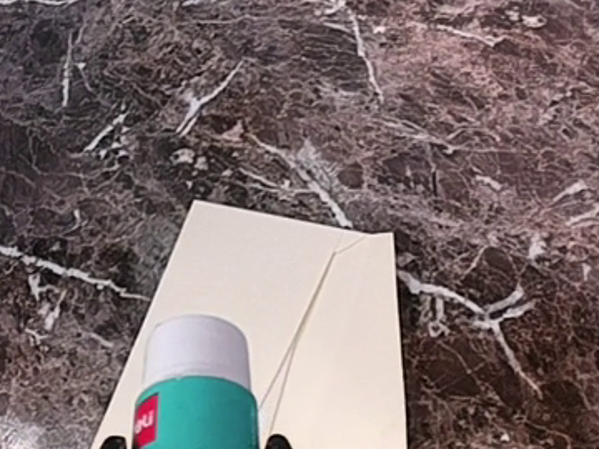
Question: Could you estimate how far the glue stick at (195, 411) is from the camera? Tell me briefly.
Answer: The distance between the lens and the glue stick at (195, 411) is 0.090 m.

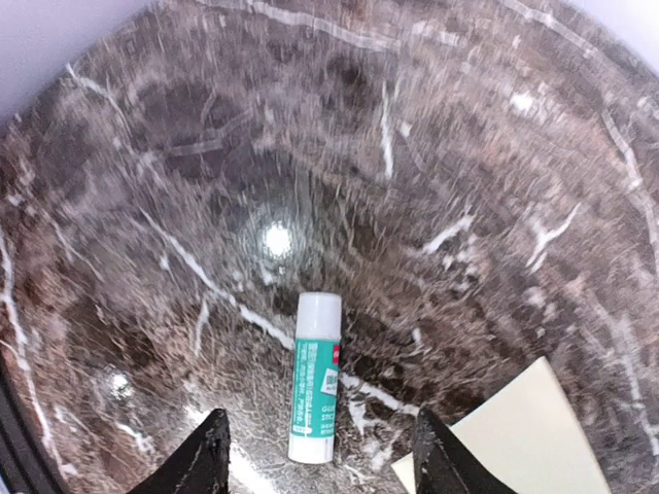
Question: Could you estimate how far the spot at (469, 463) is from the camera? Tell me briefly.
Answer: The distance between the lens and the spot at (469, 463) is 0.062 m.

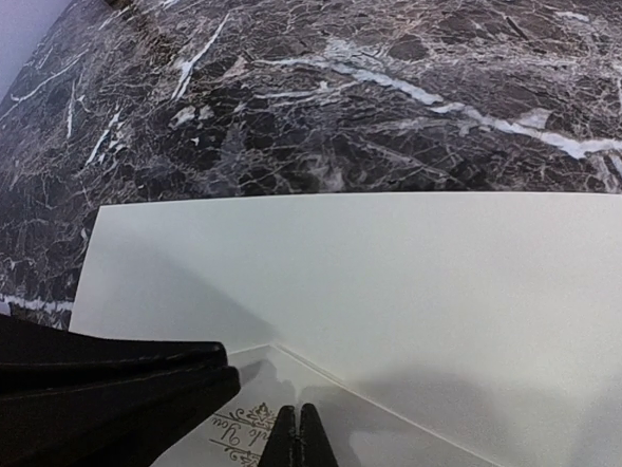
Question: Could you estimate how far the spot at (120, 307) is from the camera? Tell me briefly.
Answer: The distance between the lens and the spot at (120, 307) is 0.139 m.

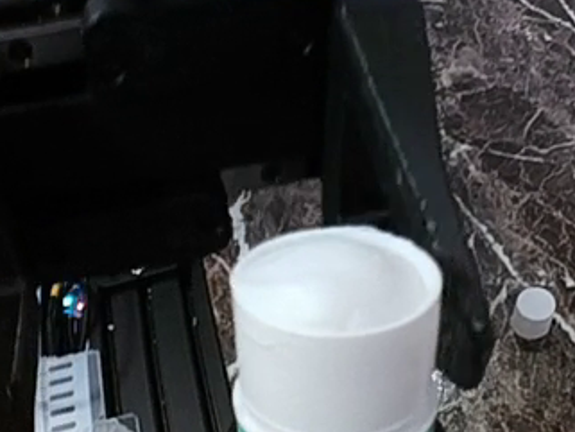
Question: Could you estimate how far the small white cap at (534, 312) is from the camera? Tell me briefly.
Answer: The distance between the lens and the small white cap at (534, 312) is 0.329 m.

